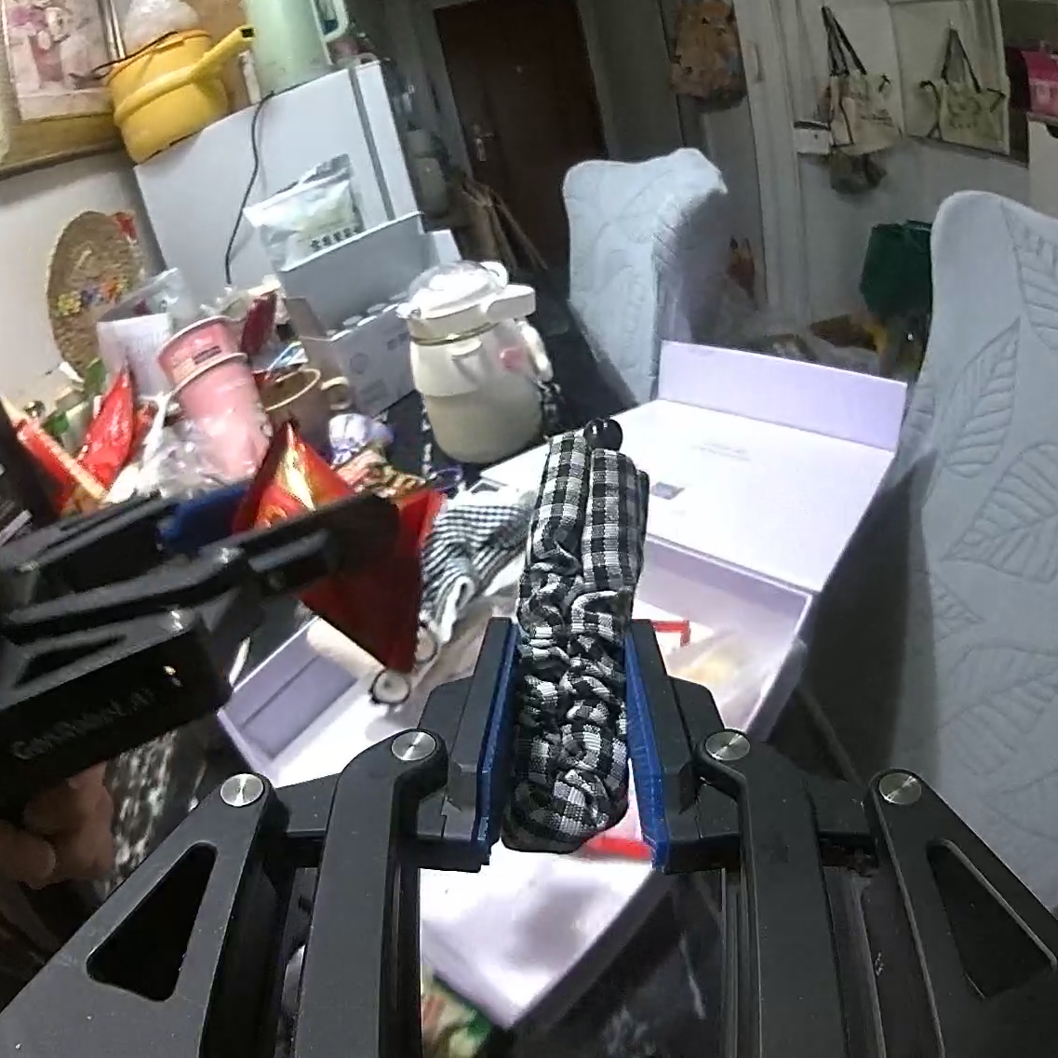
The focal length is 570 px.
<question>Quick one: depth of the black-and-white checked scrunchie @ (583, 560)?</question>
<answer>about 11.9 centimetres</answer>
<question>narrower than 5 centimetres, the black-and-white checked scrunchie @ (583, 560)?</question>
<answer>yes</answer>
